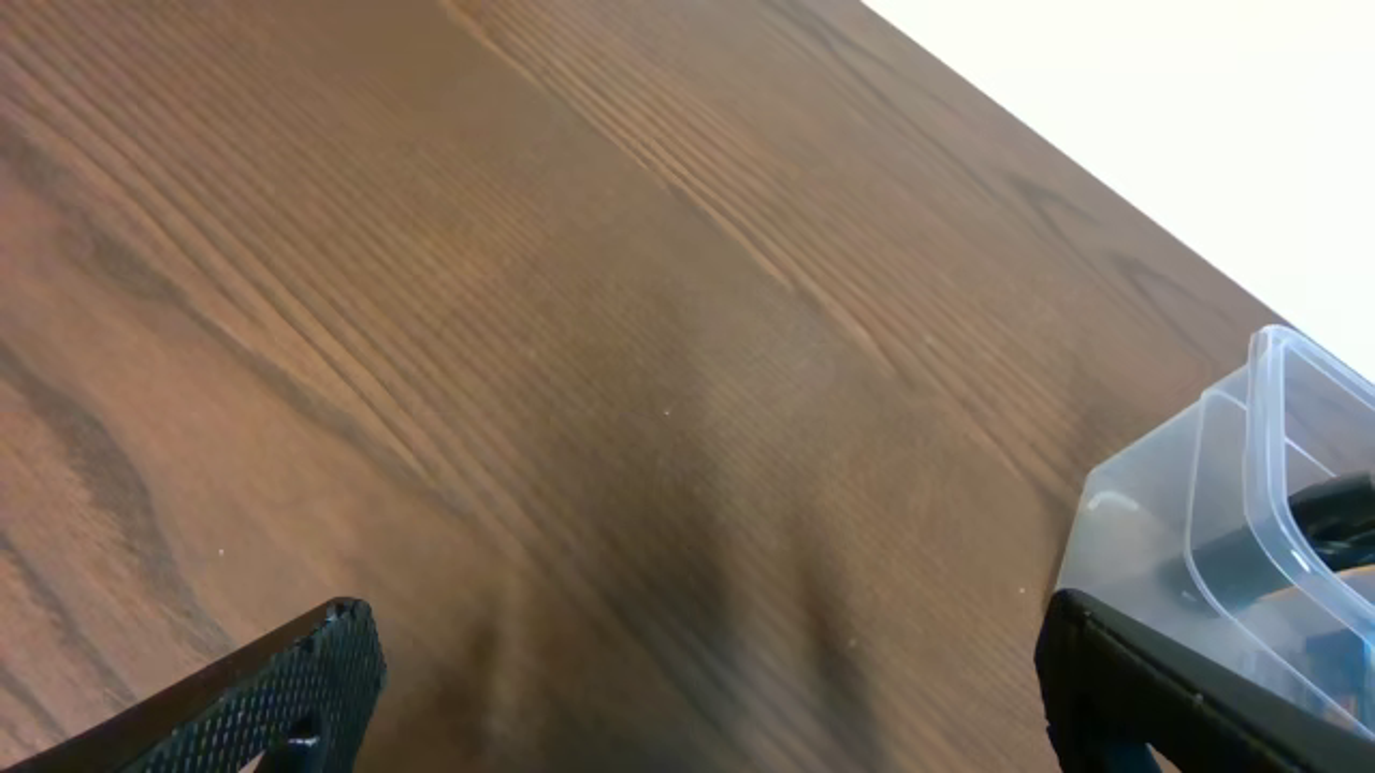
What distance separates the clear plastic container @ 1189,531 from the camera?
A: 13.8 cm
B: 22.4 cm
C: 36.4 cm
B
